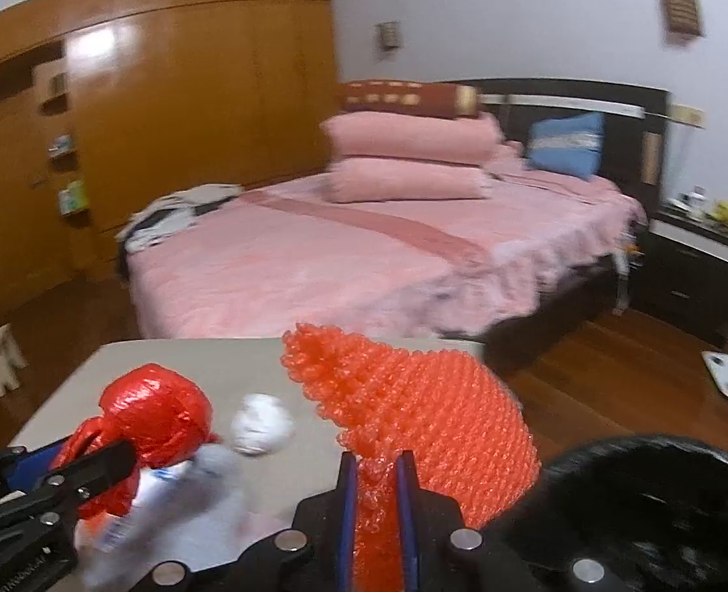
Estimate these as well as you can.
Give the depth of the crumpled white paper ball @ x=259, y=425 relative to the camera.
That's 32.7 cm.
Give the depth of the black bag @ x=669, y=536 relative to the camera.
That's 25.3 cm.
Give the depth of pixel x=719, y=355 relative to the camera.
That's 112.8 cm.
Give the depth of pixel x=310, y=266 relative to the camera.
That's 91.8 cm.
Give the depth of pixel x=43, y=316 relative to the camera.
That's 233.7 cm.
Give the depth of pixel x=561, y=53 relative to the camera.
That's 173.4 cm.
